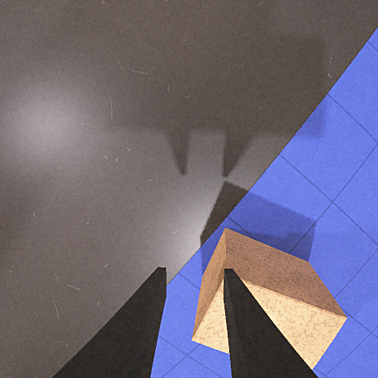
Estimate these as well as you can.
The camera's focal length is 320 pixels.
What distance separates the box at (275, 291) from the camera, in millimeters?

approximately 143 millimeters

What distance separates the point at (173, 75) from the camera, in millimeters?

approximately 218 millimeters

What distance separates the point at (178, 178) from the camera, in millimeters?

approximately 227 millimeters

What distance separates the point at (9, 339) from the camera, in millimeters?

approximately 268 millimeters

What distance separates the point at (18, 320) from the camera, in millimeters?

approximately 263 millimeters

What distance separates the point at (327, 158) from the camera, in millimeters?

approximately 213 millimeters

